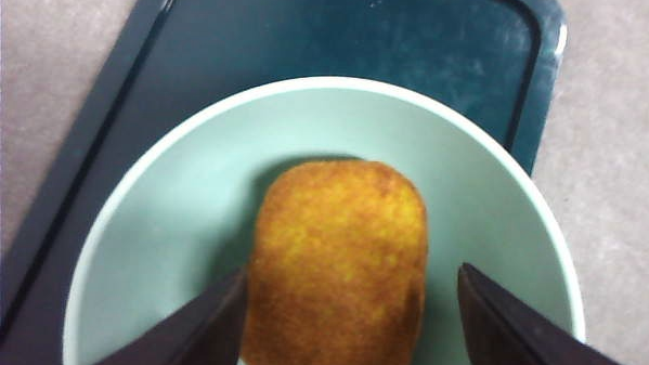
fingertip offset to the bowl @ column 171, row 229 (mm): left: 55, up: 2, forward: 24
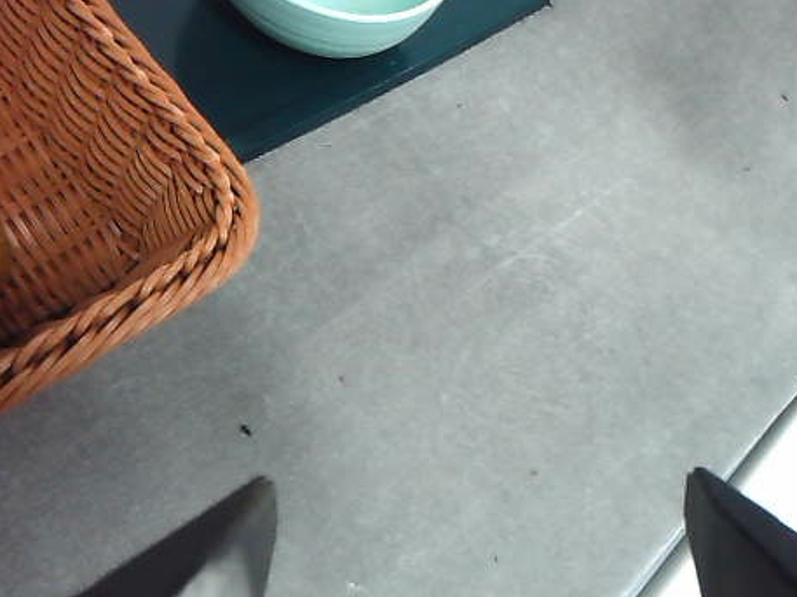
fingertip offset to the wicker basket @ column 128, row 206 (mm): left: 136, up: 0, forward: 191
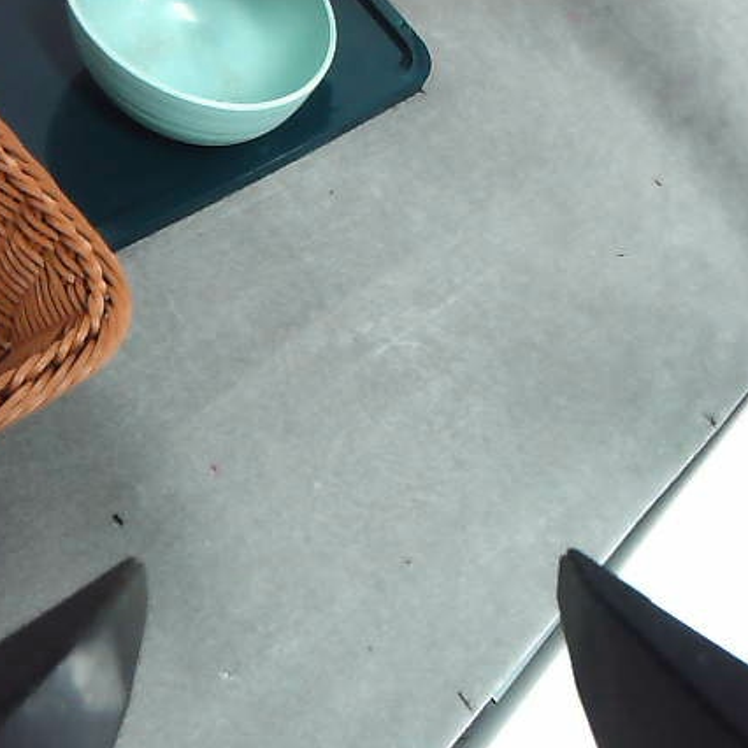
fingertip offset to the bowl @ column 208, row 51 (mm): left: 76, up: 88, forward: 337
